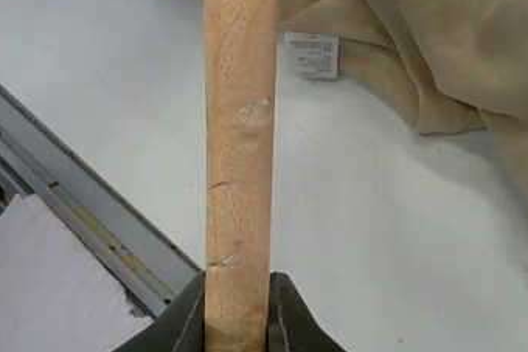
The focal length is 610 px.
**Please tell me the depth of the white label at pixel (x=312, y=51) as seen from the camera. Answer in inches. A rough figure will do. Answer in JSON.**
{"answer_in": 14}

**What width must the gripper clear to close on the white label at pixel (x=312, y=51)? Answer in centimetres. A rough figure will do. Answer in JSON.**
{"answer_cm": 3}

